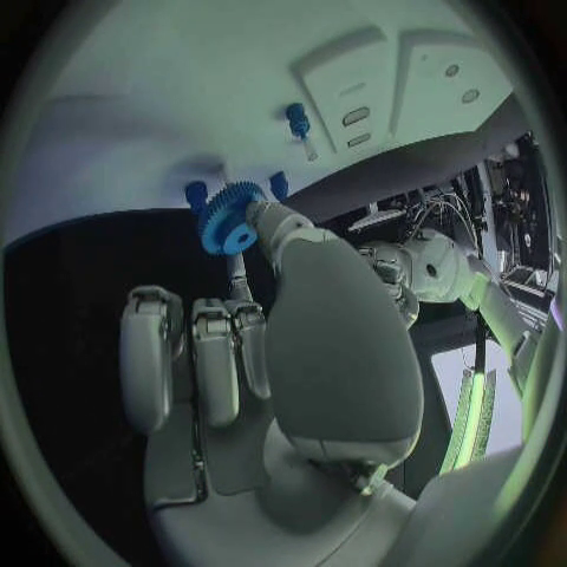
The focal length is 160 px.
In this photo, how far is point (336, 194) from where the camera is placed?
1.038 feet

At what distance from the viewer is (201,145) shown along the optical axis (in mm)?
91

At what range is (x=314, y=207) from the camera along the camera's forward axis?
1.245 feet

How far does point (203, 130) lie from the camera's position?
0.259ft

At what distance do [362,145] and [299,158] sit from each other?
0.072 m

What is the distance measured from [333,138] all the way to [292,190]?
0.396 ft

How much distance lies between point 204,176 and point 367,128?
155 mm

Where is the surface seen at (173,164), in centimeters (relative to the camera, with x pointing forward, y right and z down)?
(9.3, -8.0, -7.1)

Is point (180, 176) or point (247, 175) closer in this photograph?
point (180, 176)

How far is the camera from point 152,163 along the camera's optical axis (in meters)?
0.080

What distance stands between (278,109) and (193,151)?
65 mm

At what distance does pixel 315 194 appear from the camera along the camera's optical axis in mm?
288

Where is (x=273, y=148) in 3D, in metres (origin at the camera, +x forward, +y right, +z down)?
(0.125, -0.005, -0.097)

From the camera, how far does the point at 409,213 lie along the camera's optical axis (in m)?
1.174

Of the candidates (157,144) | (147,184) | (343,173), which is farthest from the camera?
(343,173)

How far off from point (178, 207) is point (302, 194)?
0.204 m

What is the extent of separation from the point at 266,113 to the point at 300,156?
2.89 inches

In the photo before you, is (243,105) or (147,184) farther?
(147,184)

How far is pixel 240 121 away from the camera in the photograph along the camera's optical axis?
3.32 inches

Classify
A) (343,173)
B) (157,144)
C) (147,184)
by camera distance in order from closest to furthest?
(157,144)
(147,184)
(343,173)

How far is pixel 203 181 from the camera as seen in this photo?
0.132 metres

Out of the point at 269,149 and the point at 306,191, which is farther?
the point at 306,191

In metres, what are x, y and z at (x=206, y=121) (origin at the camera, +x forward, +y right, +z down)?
(0.073, -0.045, -0.080)
